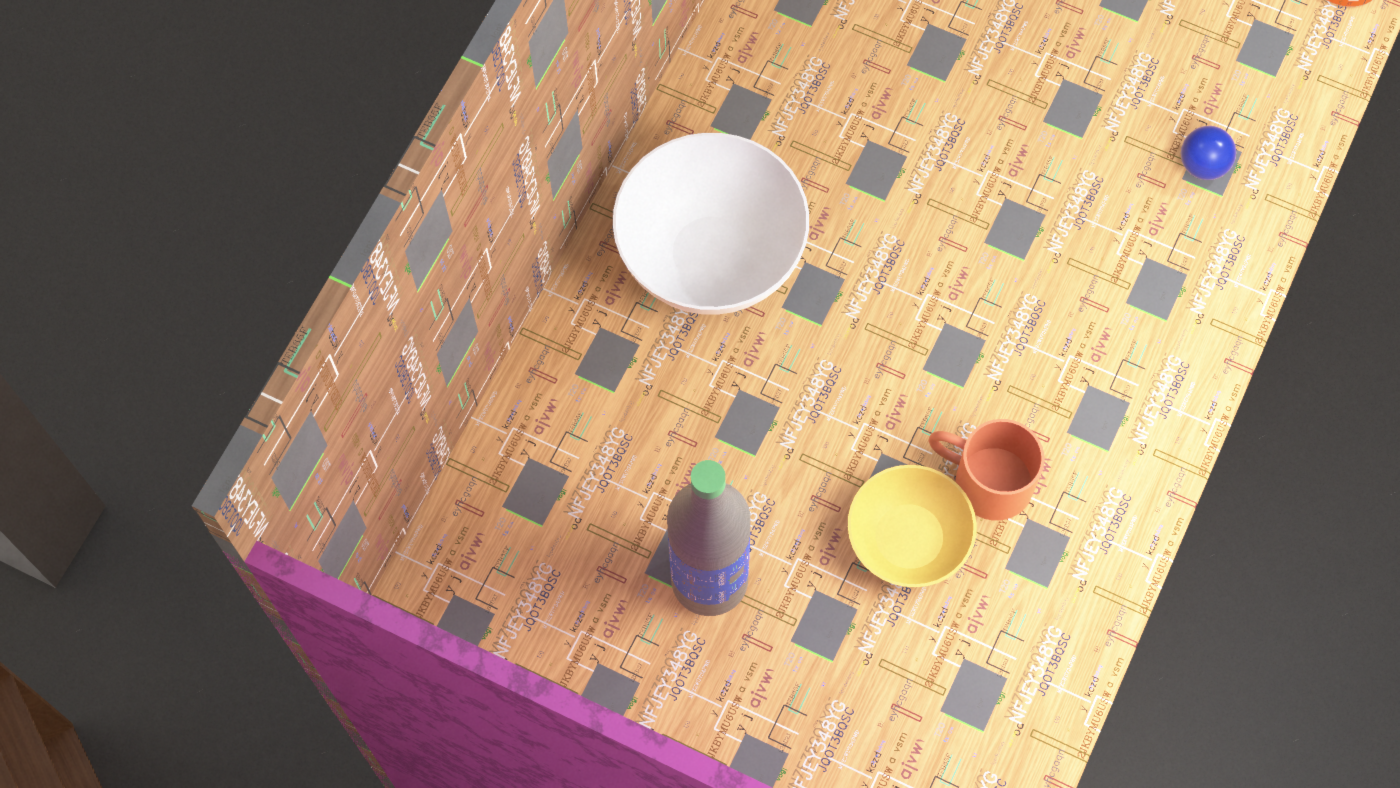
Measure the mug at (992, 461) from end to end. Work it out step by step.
Actual size ≈ 9.1 cm
Endpoints: (958, 484), (1035, 434)
Size in pixels = √((1035 - 958)² + (484 - 434)²) = 92 px
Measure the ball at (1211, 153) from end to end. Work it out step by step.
Actual size ≈ 5.5 cm
Endpoints: (1181, 153), (1235, 153)
Size in pixels = 1235 - 1181 = 54 px
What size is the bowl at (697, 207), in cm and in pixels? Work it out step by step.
Actual size ≈ 19.4 cm
Endpoints: (645, 155), (777, 288)
Size in pixels = √((777 - 645)² + (288 - 155)²) = 187 px
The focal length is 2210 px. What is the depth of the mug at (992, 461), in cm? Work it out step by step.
Depth = focal length · actual size / size in pixels = 2210 · 9.1 / 92 = 218.6 cm
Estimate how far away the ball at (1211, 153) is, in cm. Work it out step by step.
Depth = focal length · actual size / size in pixels = 2210 · 5.5 / 54 = 225.1 cm
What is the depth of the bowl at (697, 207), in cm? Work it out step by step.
Depth = focal length · actual size / size in pixels = 2210 · 19.4 / 187 = 229.3 cm
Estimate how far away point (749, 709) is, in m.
2.130
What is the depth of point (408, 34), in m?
3.424
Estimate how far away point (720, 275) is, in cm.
229.5
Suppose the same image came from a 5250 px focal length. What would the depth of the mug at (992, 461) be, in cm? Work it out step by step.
Depth = focal length · actual size / size in pixels = 5250 · 9.1 / 92 = 519.3 cm
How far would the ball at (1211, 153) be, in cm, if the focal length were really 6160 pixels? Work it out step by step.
Depth = focal length · actual size / size in pixels = 6160 · 5.5 / 54 = 627.4 cm
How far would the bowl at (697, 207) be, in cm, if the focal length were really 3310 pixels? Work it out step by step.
Depth = focal length · actual size / size in pixels = 3310 · 19.4 / 187 = 343.4 cm
